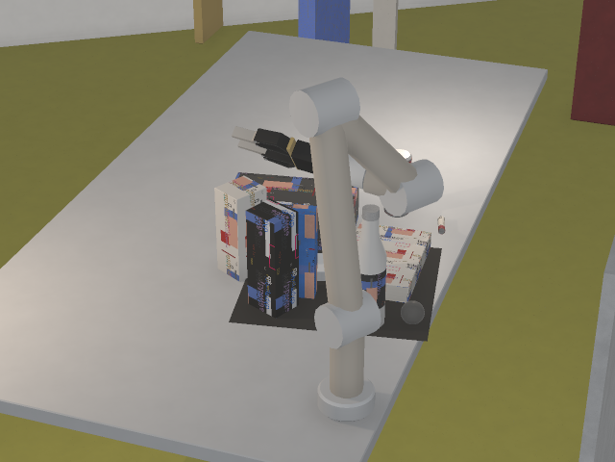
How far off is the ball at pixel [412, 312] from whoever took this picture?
7.6 feet
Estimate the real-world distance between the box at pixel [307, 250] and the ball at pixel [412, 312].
0.7 feet
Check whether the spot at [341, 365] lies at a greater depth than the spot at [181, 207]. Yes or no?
no
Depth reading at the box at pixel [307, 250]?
7.8 feet
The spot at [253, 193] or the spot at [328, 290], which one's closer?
the spot at [328, 290]
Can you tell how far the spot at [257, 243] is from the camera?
7.6 feet
